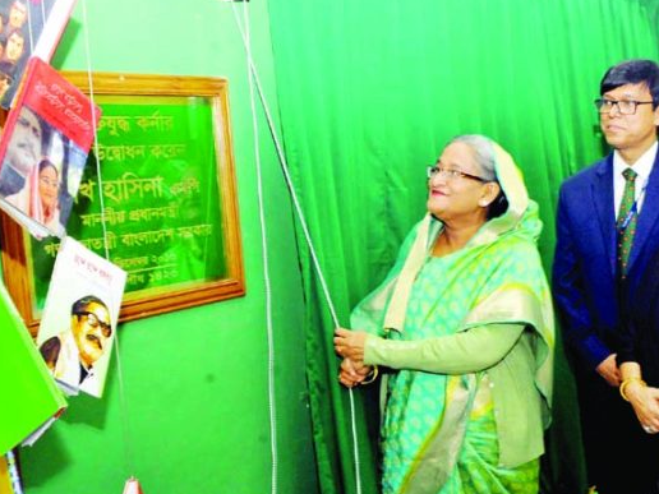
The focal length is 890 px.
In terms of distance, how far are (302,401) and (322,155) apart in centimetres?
64

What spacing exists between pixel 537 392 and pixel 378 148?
787 mm

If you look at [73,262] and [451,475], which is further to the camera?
[451,475]

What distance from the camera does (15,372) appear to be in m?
1.23

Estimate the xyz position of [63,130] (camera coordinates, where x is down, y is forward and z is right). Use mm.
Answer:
(-178, 1412, -409)

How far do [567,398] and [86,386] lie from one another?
2.23m

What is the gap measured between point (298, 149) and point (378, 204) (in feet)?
1.24

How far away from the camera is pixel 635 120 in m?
2.52

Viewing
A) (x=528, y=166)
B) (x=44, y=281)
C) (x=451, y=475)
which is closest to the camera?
(x=44, y=281)

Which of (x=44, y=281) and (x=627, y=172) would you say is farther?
(x=627, y=172)

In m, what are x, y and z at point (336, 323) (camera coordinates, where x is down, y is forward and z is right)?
(0.19, 2.23, 0.02)

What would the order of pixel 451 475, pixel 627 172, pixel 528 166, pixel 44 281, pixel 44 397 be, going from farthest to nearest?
1. pixel 528 166
2. pixel 627 172
3. pixel 451 475
4. pixel 44 281
5. pixel 44 397

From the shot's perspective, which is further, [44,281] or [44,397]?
[44,281]

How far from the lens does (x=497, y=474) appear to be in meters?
2.17

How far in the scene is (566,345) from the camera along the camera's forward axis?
9.55ft

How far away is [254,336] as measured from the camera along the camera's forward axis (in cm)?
219

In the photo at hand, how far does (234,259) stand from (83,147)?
0.71m

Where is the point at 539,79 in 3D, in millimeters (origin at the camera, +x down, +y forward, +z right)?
(-611, 3254, 770)

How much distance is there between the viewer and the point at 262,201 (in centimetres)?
219

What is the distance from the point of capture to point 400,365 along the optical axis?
2.14m

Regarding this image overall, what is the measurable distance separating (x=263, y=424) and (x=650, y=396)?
942 mm

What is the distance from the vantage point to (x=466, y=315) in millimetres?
2163

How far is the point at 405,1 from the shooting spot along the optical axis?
2.64 m
